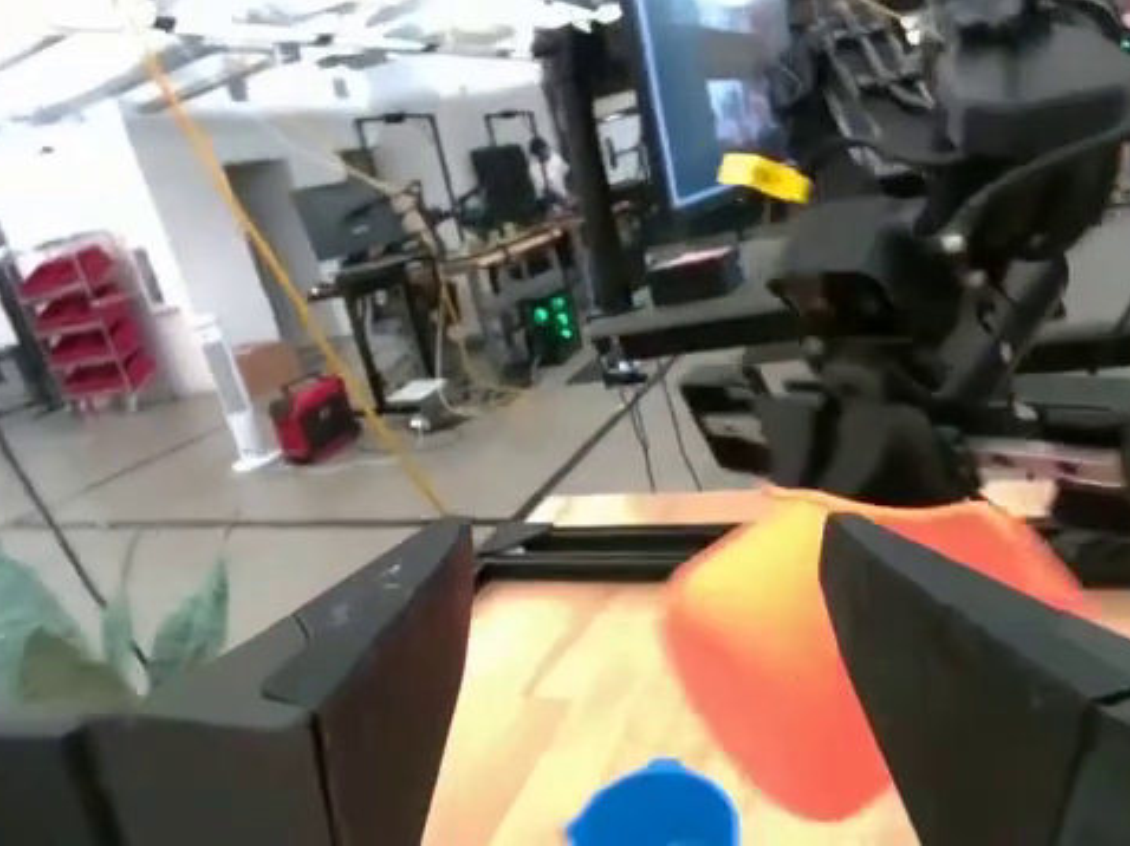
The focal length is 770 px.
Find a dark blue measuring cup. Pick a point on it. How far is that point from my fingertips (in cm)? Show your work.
Where the fingertips would meet: at (649, 562), depth ≈ 11.0 cm
Dark blue measuring cup: at (663, 809), depth ≈ 39.1 cm
Forward = object depth - fingertip depth = 39.1 - 11.0 = 28.1 cm
Right of the fingertips ≈ 3.3 cm
Down from the fingertips ≈ 17.6 cm
Straight-line distance = sqrt(forward^2 + right^2 + down^2) = sqrt(28.1^2 + 3.3^2 + 17.6^2) = 33.3 cm
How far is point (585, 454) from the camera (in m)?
3.520
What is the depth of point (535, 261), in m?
5.228
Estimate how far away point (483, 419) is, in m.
4.450
